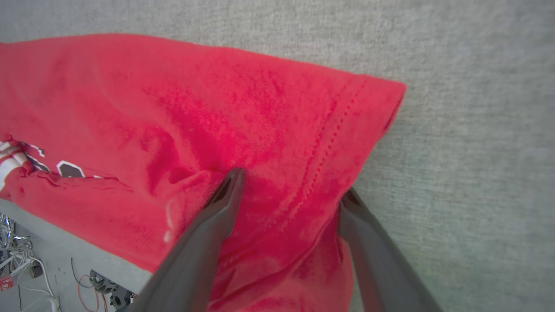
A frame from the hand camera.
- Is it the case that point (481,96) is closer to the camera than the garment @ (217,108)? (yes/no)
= yes
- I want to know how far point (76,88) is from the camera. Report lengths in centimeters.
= 13.7
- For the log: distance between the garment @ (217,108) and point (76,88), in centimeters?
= 11.2
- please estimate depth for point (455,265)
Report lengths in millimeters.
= 82
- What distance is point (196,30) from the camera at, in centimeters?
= 10.4
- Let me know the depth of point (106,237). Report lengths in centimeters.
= 15.0
